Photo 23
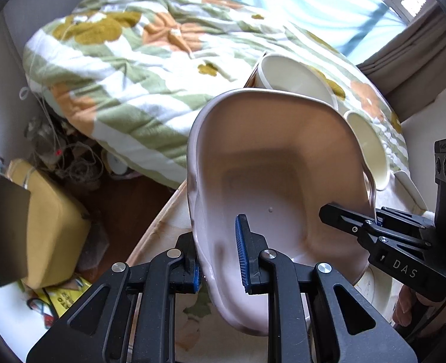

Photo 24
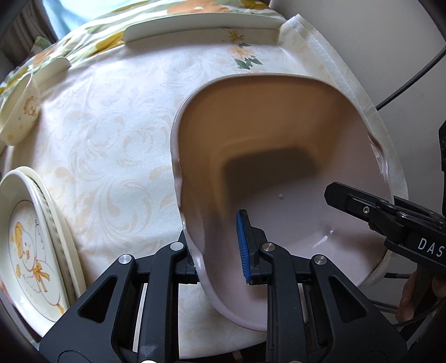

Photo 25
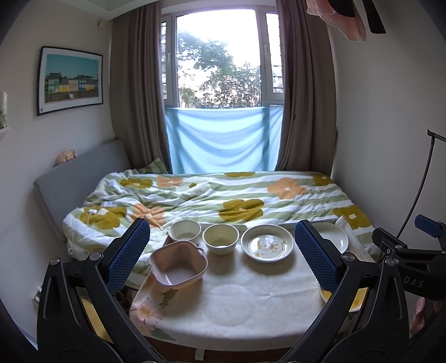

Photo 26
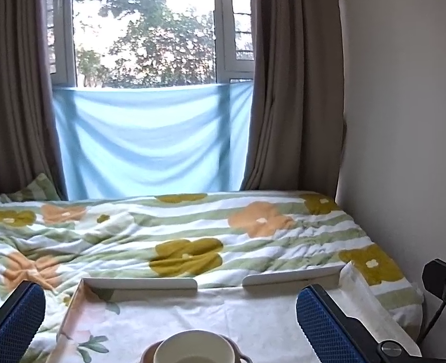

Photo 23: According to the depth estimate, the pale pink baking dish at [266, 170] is 172mm from the camera.
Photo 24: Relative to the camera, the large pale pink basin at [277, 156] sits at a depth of 153mm.
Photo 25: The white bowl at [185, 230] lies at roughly 613mm from the camera.
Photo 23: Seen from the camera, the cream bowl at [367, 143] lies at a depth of 222mm.
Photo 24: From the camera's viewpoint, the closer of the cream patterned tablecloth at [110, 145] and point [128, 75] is the cream patterned tablecloth at [110, 145].
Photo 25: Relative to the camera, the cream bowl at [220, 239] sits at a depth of 578mm.
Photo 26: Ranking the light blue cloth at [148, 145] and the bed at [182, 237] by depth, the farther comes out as the light blue cloth.
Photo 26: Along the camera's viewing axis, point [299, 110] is 1606mm out.
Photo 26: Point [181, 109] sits 1744mm from the camera.
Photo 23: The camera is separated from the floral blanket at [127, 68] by 407mm.
